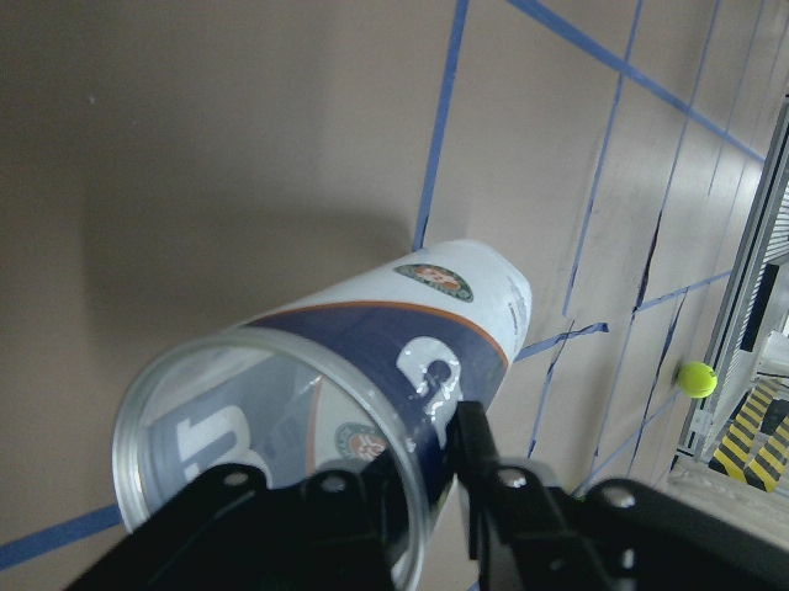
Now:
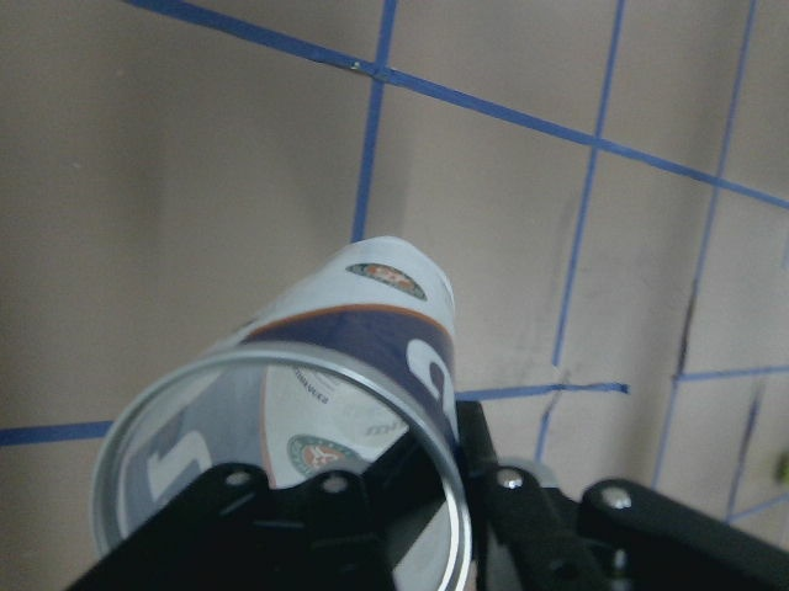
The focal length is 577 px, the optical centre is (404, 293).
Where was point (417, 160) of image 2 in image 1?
[490, 89]
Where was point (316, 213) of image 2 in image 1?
[393, 163]
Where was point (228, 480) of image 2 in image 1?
on the gripper
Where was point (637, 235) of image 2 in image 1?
[634, 171]
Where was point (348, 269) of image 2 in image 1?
moved
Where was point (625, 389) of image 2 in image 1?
[604, 328]
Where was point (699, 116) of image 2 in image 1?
[689, 41]
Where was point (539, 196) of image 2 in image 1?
[577, 131]
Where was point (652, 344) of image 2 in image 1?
[626, 280]
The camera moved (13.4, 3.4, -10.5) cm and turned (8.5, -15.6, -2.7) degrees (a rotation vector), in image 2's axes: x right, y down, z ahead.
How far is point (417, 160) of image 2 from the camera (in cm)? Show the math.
In image 1: (490, 89)
Lens distortion: small
Corrected for the turn = (490, 89) rotated by (-8.5, 15.6, 2.7) degrees = (663, 177)
Shift in x = 663 - 417 = 246 px
Pixels from centre = 663 - 404 = 259 px
Depth = (focal length * move right - pixels from centre * move ahead) / shift = (577 * 13.4 - 259 * (-10.5)) / 246 = (7731.8 - (-2719.5)) / 246 = 10451.3 / 246 = 42.5 cm
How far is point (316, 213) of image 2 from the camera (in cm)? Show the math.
In image 1: (393, 163)
Lens distortion: small
Corrected for the turn = (393, 163) rotated by (-8.5, 15.6, 2.7) degrees = (556, 252)
Shift in x = 556 - 316 = 240 px
Pixels from centre = 556 - 404 = 152 px
Depth = (focal length * move right - pixels from centre * move ahead) / shift = (577 * 13.4 - 152 * (-10.5)) / 240 = (7731.8 - (-1596)) / 240 = 9327.8 / 240 = 38.9 cm
